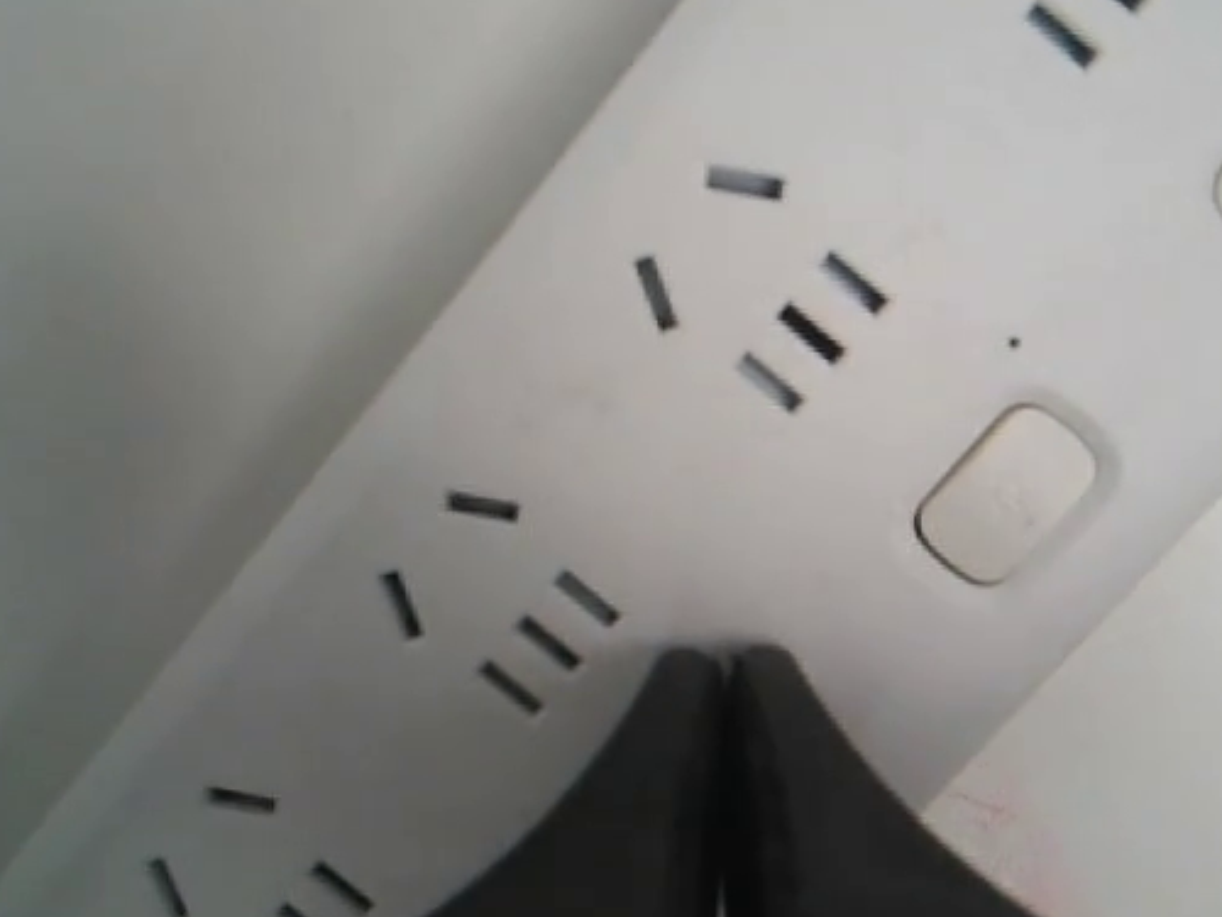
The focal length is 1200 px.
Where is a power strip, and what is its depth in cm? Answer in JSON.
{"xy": [920, 187], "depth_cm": 10.5}
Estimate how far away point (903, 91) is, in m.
0.104
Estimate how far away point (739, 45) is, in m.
0.104
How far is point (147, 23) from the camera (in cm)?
11.8
